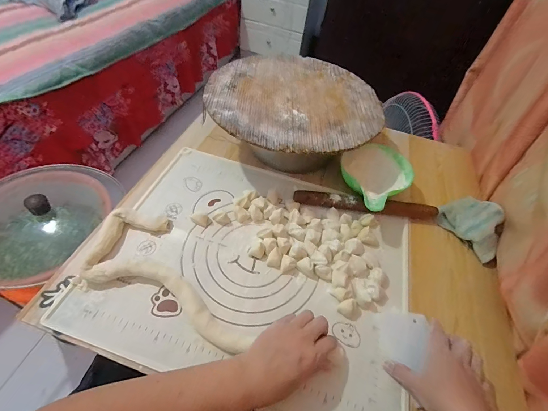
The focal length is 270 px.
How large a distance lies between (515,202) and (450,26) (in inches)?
24.53

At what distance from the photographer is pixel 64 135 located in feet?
3.030

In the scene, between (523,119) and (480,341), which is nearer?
(480,341)

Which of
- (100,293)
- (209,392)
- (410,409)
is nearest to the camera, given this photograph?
(209,392)

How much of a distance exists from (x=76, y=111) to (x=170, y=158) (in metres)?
0.586

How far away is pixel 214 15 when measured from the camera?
61.57 inches

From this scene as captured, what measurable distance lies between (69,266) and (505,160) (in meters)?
0.810

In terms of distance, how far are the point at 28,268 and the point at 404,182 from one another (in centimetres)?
80.6

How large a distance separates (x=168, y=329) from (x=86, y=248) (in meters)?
0.198

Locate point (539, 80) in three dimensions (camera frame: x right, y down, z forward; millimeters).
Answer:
(482, -226, 497)

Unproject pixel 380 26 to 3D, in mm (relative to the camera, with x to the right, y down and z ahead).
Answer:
(358, -602, 924)

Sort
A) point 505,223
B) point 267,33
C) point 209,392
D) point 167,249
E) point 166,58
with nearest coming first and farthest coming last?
point 209,392
point 167,249
point 505,223
point 166,58
point 267,33

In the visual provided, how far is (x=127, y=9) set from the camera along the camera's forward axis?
1181mm

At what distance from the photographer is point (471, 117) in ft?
2.379

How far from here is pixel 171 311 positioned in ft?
1.318

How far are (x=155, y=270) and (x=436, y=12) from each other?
3.408ft

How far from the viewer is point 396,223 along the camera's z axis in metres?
0.546

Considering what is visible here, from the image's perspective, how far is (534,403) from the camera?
0.368 m

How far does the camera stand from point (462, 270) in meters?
0.494

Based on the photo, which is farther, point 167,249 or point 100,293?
point 167,249

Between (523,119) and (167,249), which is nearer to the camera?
(167,249)

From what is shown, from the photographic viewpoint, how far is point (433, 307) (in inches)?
17.88

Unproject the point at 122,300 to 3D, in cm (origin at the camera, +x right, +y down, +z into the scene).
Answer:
(-22.4, 14.0, 40.5)
